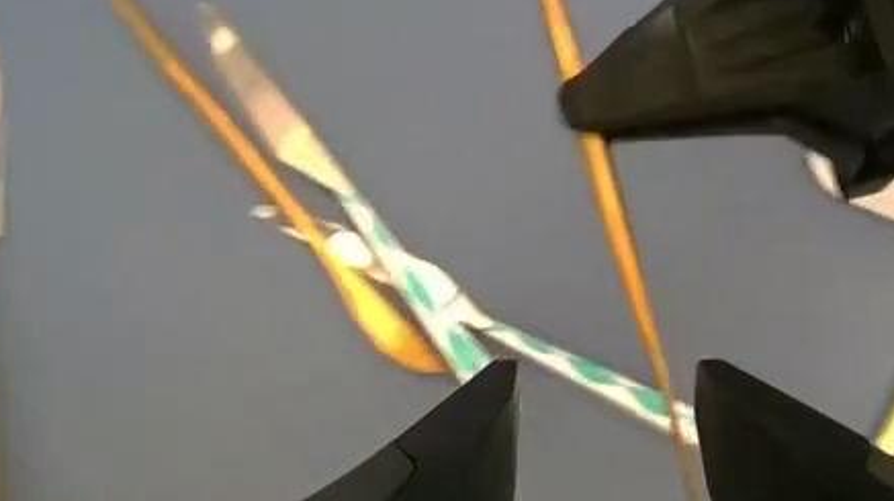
| the slim wooden stick at <608, 195> left-right offset from the gripper axis | right by 0.9 in |
| the gold-coloured utensil at <389, 332> left-right offset from the gripper axis | left by 3.0 in |
| the gold-coloured utensil at <389, 332> axial distance ahead of gripper | 6.3 in |
| the slim wooden stick at <608, 195> z-depth | 13.7 in |
